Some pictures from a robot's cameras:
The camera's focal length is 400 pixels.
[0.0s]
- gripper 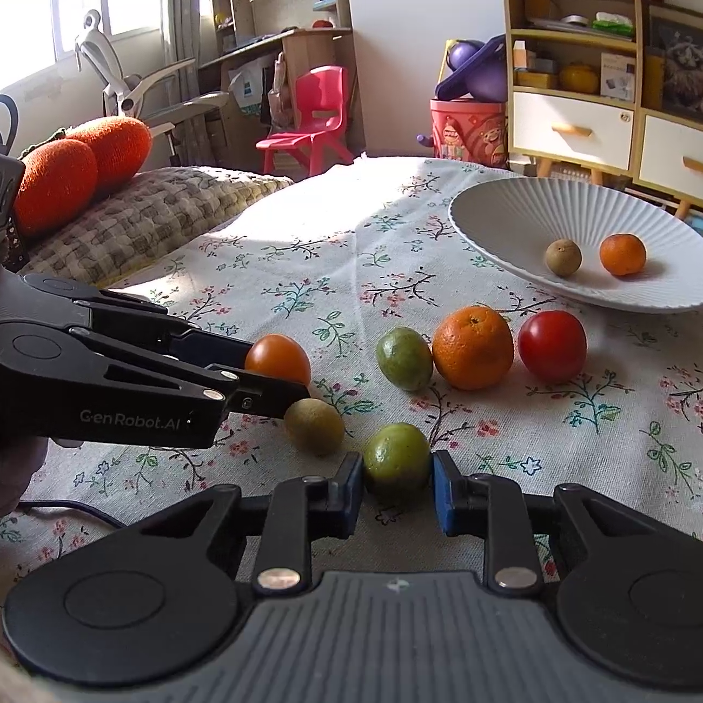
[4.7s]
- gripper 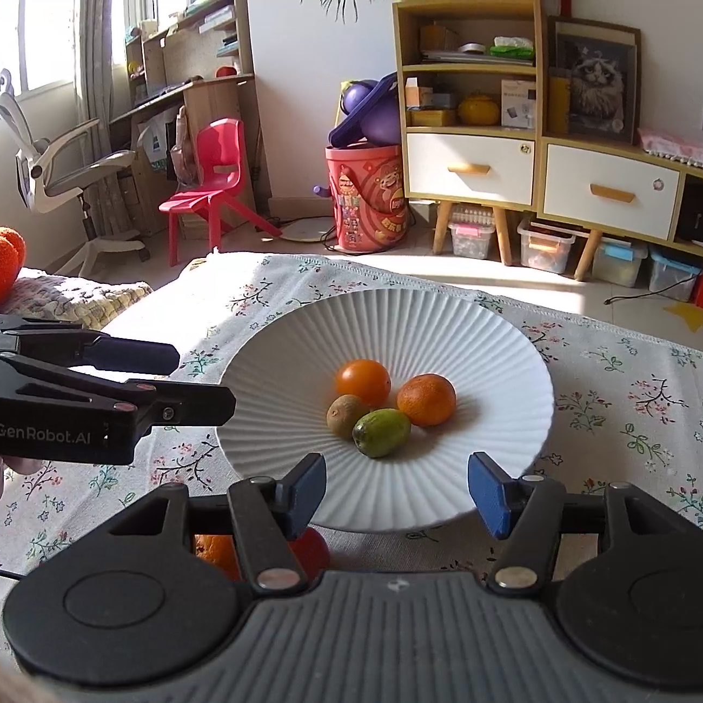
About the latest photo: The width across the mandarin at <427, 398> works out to 1.3 inches.
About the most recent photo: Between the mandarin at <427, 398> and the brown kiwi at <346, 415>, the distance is 2.0 inches.
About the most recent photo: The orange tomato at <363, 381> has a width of 1.4 inches.
